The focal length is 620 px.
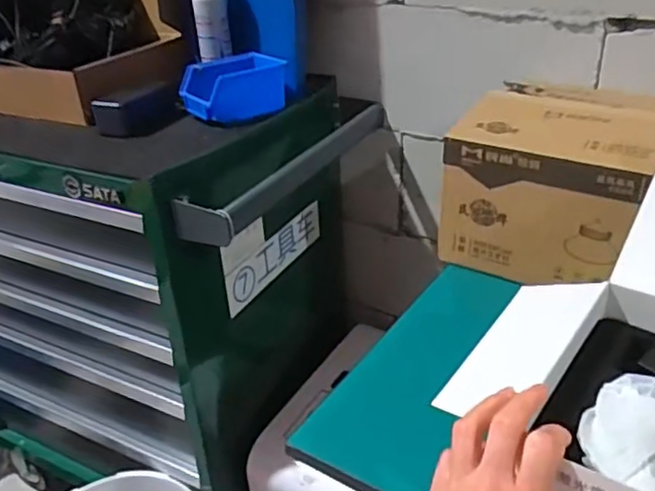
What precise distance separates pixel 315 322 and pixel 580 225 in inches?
25.46

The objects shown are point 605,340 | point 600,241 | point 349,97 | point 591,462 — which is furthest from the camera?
point 349,97

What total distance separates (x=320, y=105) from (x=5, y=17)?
525 millimetres

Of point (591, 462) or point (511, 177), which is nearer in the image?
point (591, 462)

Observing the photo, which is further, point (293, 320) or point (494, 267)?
point (293, 320)

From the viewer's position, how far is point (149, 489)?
112.4 centimetres

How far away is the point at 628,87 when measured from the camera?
0.824 meters

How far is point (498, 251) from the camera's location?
29.17 inches

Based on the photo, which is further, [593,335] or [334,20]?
[334,20]

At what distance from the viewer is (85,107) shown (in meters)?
0.897

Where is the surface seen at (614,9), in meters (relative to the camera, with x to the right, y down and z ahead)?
(0.367, -0.302, 0.796)

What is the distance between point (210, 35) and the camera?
3.191ft

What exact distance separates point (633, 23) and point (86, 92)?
745 mm

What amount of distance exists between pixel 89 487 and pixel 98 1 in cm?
81.7

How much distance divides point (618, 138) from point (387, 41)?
1.443 feet

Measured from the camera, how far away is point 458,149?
712 mm

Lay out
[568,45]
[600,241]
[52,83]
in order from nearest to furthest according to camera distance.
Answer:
[600,241] → [568,45] → [52,83]

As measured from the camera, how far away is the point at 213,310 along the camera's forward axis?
1.031m

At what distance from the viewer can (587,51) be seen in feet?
2.724

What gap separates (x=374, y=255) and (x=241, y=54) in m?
0.470

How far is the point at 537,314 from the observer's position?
513 millimetres

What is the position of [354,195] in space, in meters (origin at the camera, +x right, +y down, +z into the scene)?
(0.051, -0.095, 1.173)

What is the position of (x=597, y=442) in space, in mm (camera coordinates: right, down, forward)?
(181, 132, 416)
